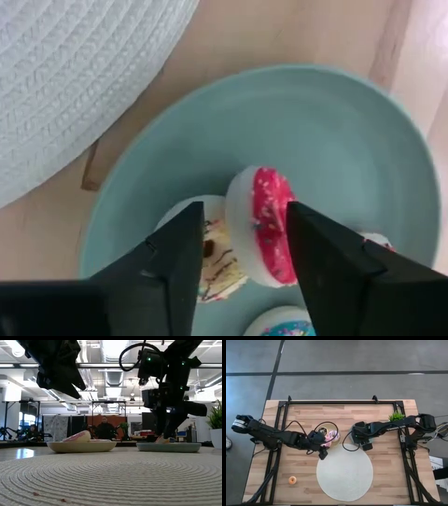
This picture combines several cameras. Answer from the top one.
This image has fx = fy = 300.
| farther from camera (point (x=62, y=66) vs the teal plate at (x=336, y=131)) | the teal plate at (x=336, y=131) |
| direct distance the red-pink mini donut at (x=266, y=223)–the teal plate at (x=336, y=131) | 6.6 centimetres |
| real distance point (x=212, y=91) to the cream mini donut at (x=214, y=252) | 6.7 centimetres |
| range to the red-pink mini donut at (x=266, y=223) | 11.1 centimetres |
